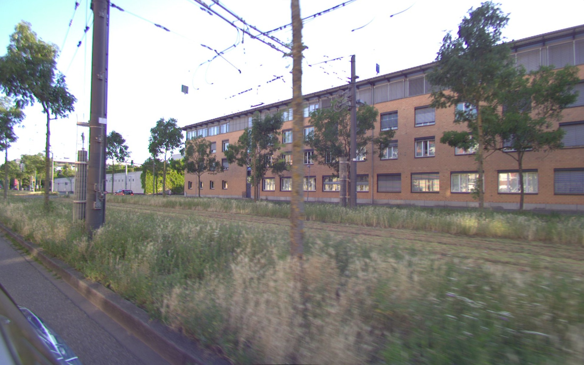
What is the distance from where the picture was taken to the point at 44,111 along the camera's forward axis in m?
12.0

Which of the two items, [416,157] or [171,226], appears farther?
[416,157]

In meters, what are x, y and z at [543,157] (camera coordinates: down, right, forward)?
(-1.88, 20.74, 24.58)

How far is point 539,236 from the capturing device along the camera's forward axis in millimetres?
8750

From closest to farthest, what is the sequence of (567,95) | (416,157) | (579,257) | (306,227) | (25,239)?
(579,257) → (25,239) → (306,227) → (567,95) → (416,157)

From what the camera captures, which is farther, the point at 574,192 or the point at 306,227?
the point at 574,192

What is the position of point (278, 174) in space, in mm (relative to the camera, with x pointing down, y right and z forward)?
(-824, -1139, 37138)

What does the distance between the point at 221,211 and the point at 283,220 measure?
548 cm

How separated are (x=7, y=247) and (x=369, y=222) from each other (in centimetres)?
1143

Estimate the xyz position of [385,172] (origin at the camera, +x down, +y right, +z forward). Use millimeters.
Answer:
(-963, 10774, 33401)

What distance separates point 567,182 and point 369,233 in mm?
23468

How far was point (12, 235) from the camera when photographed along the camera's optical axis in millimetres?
8856

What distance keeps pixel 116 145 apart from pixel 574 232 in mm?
42281

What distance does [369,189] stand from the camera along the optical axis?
34.6 m

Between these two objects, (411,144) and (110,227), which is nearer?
(110,227)

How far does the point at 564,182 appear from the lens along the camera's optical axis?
2387 centimetres

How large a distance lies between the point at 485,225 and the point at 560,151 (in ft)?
68.0

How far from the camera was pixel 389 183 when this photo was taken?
33270mm

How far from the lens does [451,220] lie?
10.5 m

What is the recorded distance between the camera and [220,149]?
176 feet

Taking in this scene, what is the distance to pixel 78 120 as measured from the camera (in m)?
7.18

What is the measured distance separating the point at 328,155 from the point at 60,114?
2035 centimetres

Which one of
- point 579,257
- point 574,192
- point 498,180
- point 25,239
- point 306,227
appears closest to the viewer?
point 579,257
